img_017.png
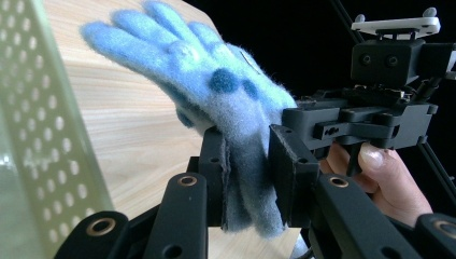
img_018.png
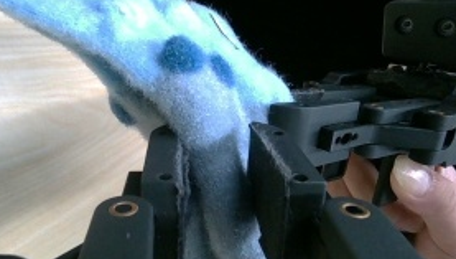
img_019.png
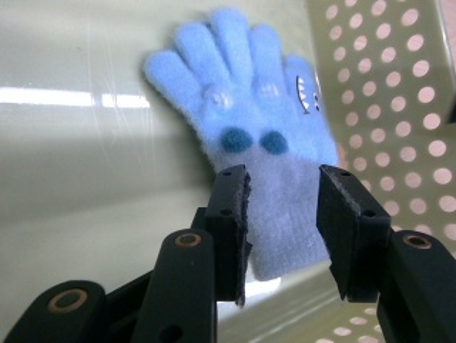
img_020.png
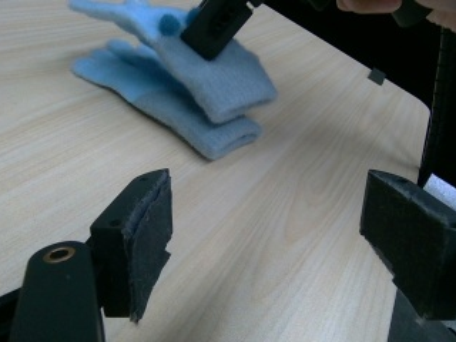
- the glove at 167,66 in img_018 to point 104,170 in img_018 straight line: 18 cm
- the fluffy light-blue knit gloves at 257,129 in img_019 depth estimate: 15 cm
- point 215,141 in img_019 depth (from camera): 14 cm
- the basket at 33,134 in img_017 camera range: 16 cm
